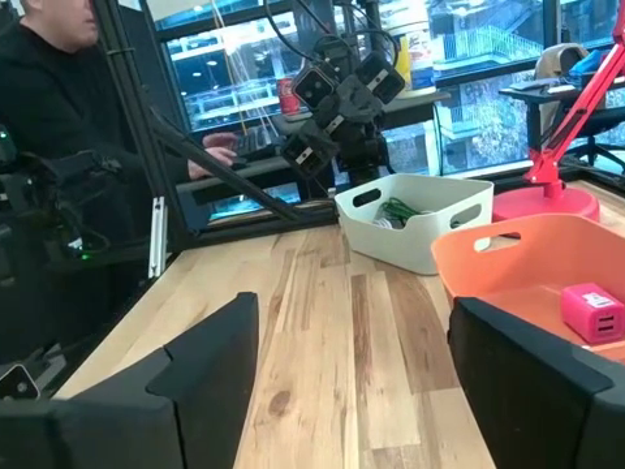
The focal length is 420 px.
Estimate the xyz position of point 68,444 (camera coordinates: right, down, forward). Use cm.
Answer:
(-2.1, 1.8, 3.7)

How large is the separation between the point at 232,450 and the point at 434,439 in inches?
9.91

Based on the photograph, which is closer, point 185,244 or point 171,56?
point 185,244

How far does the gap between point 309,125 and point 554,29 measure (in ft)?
11.332

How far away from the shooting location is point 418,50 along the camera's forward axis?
3.604 ft

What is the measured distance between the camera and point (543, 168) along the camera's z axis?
1.875ft

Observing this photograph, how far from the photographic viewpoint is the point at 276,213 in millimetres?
790

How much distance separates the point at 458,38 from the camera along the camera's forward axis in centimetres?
327.1

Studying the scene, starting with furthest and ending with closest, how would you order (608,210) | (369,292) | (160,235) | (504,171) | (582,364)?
(504,171)
(160,235)
(608,210)
(369,292)
(582,364)

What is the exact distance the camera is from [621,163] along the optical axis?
3.140 m

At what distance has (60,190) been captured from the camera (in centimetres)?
79.4

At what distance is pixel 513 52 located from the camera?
10.626 ft

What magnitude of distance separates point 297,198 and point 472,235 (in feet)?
2.488

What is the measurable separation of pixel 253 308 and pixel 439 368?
0.304 metres

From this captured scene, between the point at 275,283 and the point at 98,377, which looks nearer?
the point at 98,377

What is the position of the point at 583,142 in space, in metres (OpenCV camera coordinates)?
(2.159, -0.730, 3.300)

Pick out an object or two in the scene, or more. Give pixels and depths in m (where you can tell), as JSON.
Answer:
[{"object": "grey-white bin", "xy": [417, 223], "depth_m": 0.488}, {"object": "person", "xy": [38, 90]}]

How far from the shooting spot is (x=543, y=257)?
41.7cm
